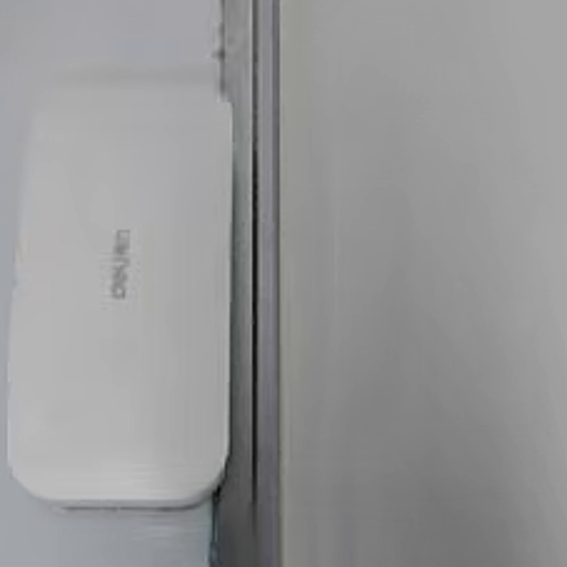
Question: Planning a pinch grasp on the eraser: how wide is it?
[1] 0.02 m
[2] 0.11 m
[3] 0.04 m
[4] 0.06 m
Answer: [4] 0.06 m

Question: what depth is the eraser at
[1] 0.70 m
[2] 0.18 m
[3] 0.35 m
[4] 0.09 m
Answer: [3] 0.35 m

